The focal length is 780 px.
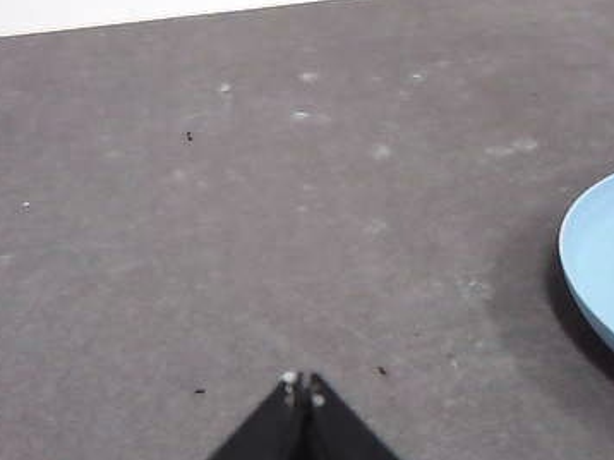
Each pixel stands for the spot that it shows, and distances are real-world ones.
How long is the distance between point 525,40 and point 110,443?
47.9 centimetres

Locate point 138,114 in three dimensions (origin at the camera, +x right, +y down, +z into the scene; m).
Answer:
(-0.120, -0.082, 0.552)

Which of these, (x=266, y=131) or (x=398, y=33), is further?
(x=398, y=33)

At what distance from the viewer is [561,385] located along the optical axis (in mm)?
298

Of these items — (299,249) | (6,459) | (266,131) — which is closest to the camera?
(6,459)

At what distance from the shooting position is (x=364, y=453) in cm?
9.9

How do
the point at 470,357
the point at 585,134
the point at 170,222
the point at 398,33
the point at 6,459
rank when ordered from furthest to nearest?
1. the point at 398,33
2. the point at 585,134
3. the point at 170,222
4. the point at 470,357
5. the point at 6,459

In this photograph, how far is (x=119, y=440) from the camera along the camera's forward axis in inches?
11.35

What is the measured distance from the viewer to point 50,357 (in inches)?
13.01

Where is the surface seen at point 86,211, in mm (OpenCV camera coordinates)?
(-124, -10, 436)

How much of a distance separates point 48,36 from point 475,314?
1.768ft

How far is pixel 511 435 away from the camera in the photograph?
0.279m

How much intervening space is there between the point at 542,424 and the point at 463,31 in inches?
17.40

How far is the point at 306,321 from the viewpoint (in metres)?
0.341

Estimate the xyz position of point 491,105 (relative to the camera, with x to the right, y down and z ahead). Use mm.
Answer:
(124, -84, 526)

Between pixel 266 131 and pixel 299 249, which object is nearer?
pixel 299 249

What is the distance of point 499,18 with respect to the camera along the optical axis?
26.65 inches

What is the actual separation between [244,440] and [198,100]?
48.4cm

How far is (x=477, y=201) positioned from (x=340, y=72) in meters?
0.216

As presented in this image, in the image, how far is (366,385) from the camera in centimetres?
30.4

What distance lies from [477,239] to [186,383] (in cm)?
16.5

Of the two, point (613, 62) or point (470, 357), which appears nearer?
point (470, 357)

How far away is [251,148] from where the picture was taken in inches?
19.44
